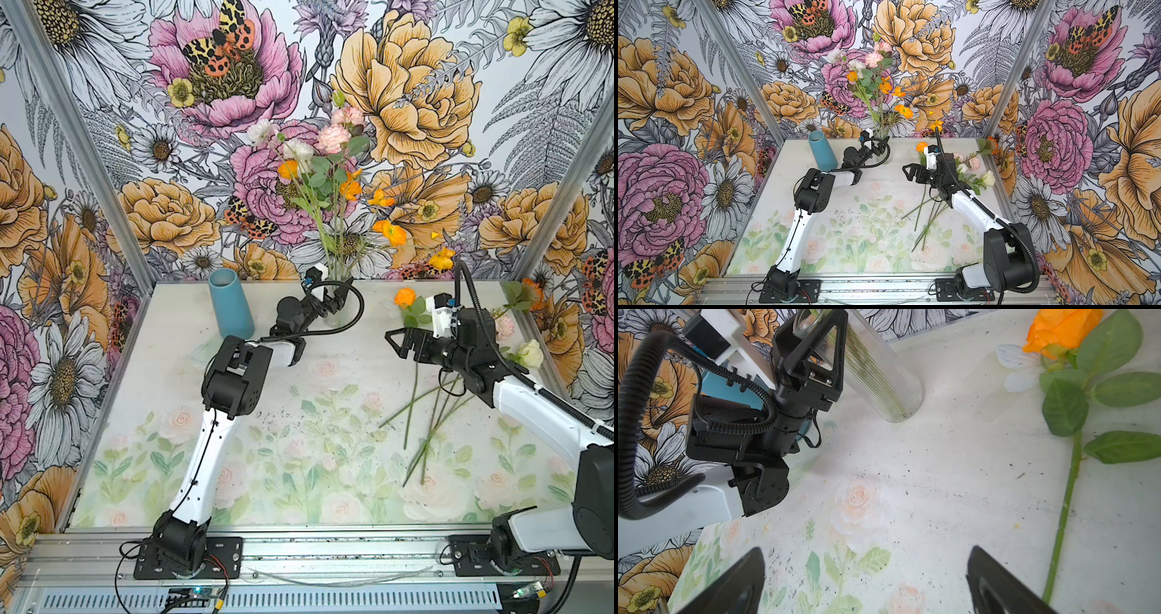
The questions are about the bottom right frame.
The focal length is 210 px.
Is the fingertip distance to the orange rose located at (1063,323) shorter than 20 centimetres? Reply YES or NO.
NO

